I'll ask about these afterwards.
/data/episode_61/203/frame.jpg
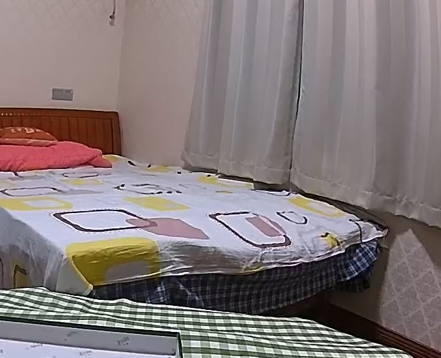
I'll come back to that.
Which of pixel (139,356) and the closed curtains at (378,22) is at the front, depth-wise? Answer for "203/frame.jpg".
pixel (139,356)

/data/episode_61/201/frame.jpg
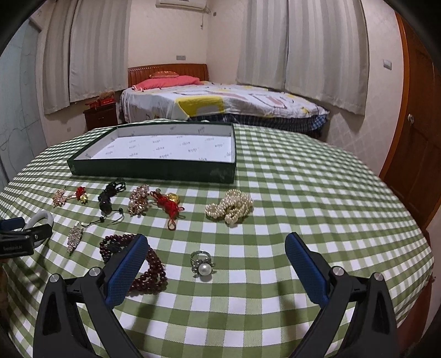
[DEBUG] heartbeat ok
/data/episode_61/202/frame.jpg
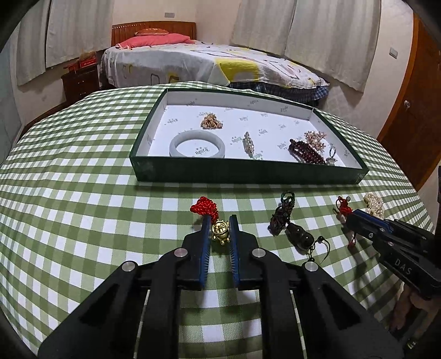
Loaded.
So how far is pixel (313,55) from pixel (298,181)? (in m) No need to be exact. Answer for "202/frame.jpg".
1.7 m

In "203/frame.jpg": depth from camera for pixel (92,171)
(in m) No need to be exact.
2.2 m

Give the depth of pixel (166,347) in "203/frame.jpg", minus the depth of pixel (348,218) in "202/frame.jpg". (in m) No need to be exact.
0.4 m

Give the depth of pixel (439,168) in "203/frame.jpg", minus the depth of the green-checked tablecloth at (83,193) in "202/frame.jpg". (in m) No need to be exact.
1.4 m

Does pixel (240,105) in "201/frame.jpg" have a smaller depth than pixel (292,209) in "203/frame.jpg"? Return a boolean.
true

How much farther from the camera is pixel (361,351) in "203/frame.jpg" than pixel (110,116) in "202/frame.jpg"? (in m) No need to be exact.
0.4 m

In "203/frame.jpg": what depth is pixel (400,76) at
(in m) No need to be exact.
1.6 m

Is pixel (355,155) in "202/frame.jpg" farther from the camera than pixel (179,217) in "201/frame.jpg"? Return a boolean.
true

